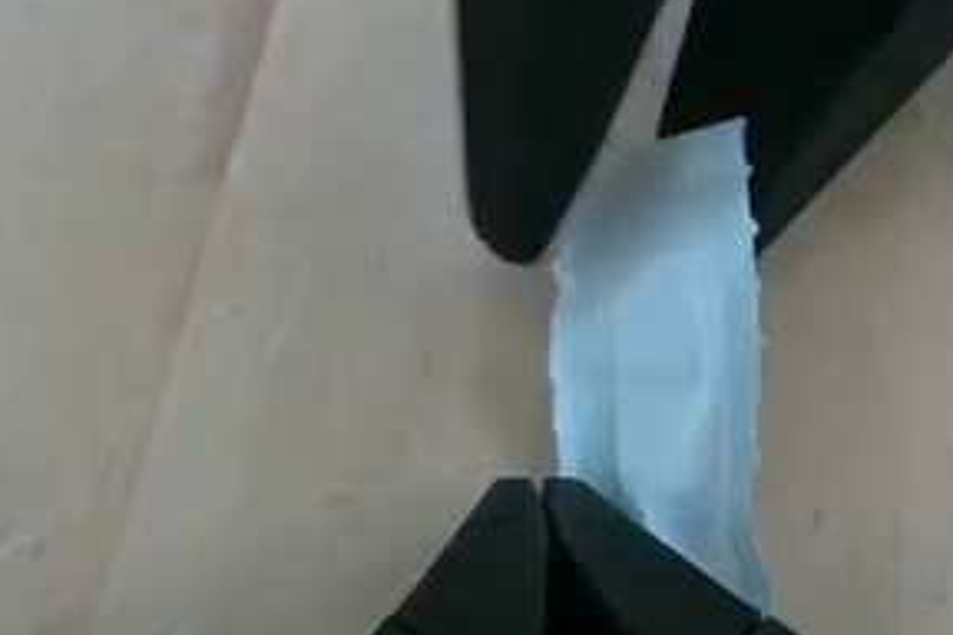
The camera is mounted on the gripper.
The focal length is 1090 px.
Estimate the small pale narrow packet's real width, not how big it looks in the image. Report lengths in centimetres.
1.8 cm
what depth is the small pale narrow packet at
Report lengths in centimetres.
9.3 cm
